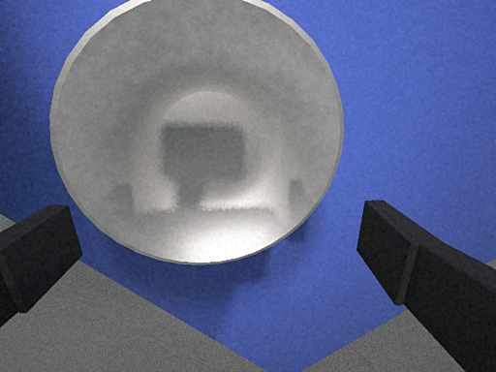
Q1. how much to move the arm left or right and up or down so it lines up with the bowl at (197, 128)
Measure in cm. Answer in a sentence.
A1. 2.7 centimetres left and 2.1 centimetres up should do it.

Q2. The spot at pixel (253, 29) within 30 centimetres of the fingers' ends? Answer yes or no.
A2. yes

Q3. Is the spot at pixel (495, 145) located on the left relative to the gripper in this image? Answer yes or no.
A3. no

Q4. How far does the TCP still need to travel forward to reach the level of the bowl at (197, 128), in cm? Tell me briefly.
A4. About 11.4 centimetres along the axis.

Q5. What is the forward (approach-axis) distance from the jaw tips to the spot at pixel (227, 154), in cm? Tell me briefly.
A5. 12.1 centimetres.

